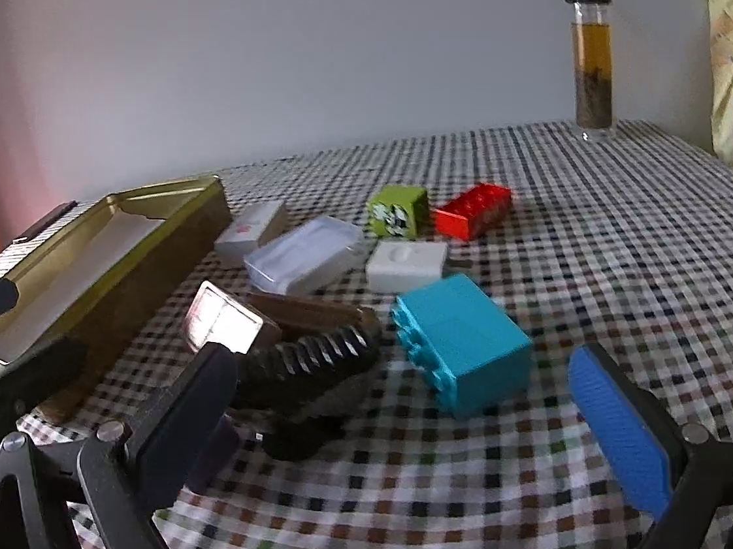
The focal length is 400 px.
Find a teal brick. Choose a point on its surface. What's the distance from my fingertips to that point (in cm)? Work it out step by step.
Where the fingertips would meet: pixel (405, 339), depth ~ 12.9 cm
Teal brick: pixel (462, 345), depth ~ 16.4 cm
Forward = object depth - fingertip depth = 16.4 - 12.9 = 3.5 cm
Right of the fingertips ~ 2.5 cm
Down from the fingertips ~ 1.3 cm
Straight-line distance = sqrt(forward**2 + right**2 + down**2) = sqrt(3.5**2 + 2.5**2 + 1.3**2) = 4.5 cm
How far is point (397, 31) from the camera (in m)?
0.52
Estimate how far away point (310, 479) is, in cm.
14.2
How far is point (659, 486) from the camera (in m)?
0.05
